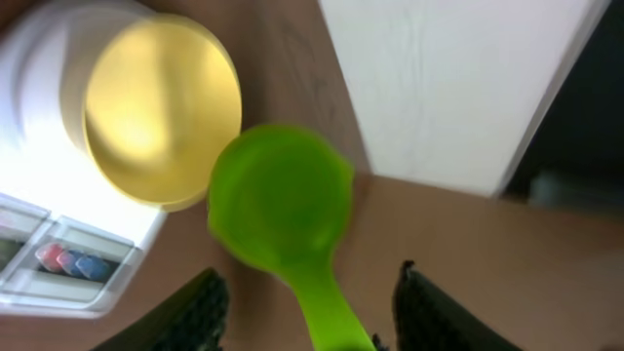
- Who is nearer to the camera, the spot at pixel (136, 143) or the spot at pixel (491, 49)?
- the spot at pixel (136, 143)
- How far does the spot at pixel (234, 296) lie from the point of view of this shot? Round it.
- roughly 18 in
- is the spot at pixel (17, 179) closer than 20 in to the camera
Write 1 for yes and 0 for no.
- 1
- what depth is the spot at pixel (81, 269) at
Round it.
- roughly 9 in
